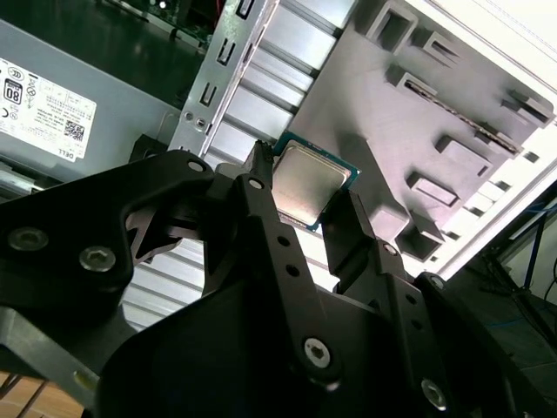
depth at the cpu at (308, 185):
0.152 m
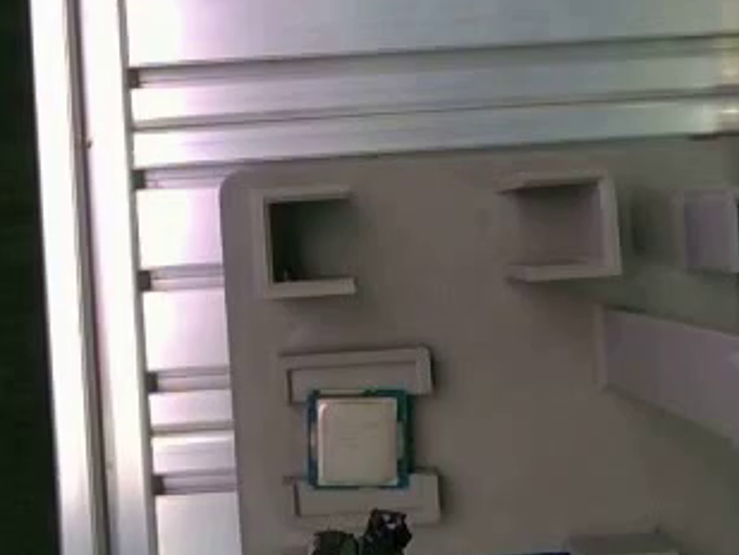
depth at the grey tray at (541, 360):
0.378 m
